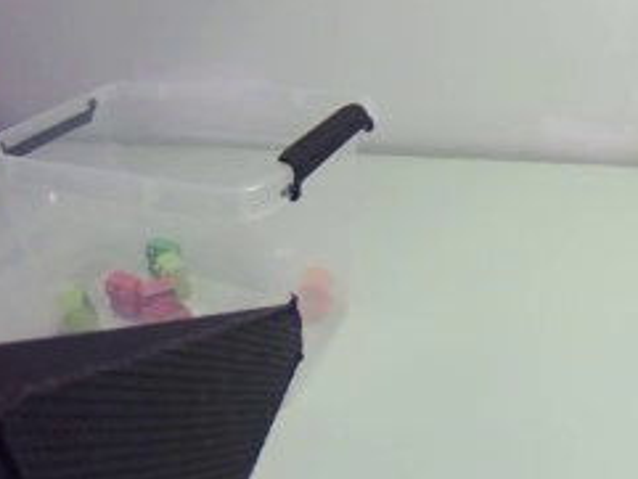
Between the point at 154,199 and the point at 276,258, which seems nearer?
the point at 154,199

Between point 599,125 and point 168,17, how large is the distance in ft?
2.094

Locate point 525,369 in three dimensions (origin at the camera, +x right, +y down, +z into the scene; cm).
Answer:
(14.7, 9.8, 41.8)

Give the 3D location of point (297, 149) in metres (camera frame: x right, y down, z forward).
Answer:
(-0.013, -0.050, 0.341)

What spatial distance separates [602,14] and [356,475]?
0.606 m

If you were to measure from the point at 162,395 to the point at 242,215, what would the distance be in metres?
0.241

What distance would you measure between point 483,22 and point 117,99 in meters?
0.451

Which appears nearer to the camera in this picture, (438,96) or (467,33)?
(467,33)

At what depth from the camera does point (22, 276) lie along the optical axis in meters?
0.608

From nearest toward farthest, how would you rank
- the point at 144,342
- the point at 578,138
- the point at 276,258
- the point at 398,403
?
the point at 144,342, the point at 276,258, the point at 398,403, the point at 578,138

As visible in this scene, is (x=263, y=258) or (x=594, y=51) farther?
(x=594, y=51)

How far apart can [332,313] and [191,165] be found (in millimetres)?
186

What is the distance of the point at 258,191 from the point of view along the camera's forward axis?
0.310 meters

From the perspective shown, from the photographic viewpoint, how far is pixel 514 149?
766 millimetres

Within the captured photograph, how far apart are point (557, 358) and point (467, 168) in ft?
1.223

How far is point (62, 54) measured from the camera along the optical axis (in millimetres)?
937

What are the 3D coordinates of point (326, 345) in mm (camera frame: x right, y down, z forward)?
(4, 83, 474)

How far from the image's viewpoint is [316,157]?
0.347m

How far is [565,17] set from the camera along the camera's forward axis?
0.661m

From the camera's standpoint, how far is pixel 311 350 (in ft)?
1.543

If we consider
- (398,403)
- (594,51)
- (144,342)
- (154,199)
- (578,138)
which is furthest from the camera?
(578,138)

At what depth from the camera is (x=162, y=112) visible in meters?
0.532

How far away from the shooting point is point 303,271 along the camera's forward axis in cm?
39.6
